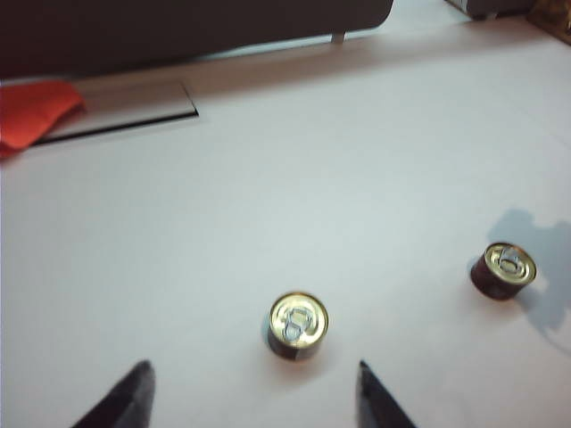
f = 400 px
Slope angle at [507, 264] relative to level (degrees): 0
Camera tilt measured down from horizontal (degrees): 50
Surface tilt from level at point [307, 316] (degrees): 14
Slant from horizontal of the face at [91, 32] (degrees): 84
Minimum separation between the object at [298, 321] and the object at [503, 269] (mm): 187
